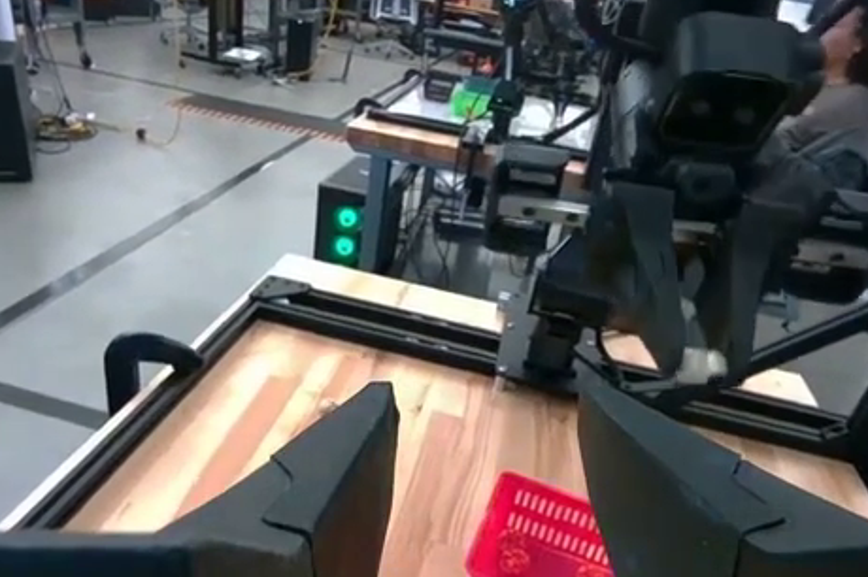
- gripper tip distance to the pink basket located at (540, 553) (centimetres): 45
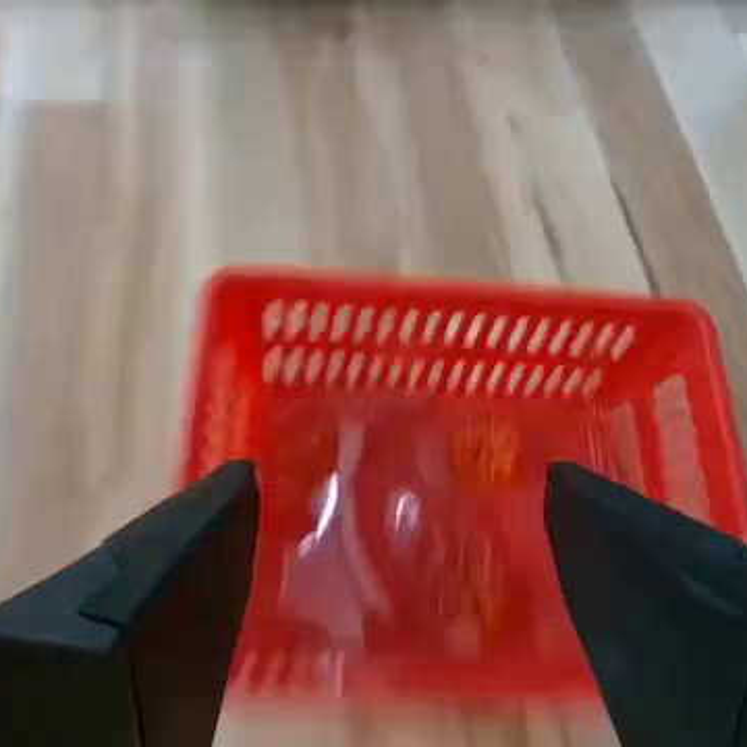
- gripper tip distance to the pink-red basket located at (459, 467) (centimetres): 13
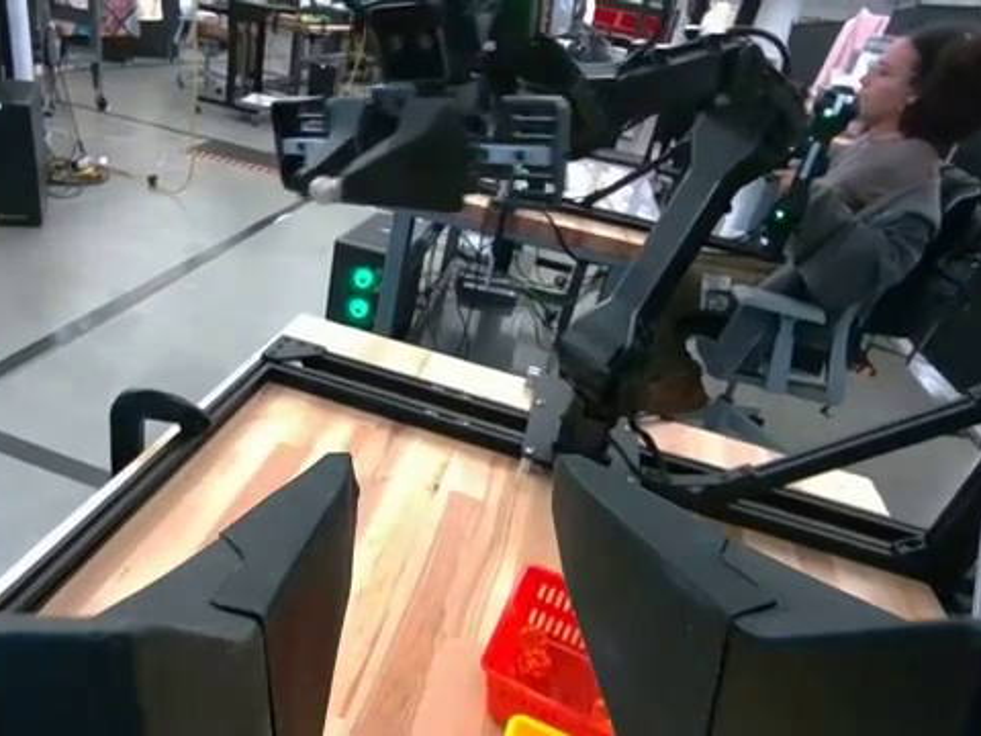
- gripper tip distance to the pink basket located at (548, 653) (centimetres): 45
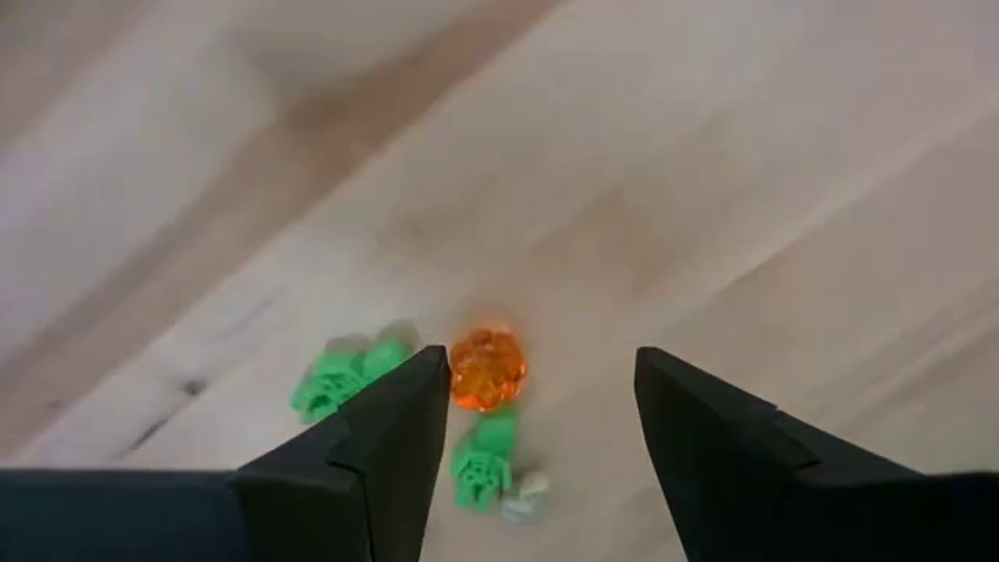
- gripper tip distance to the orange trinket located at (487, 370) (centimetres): 3
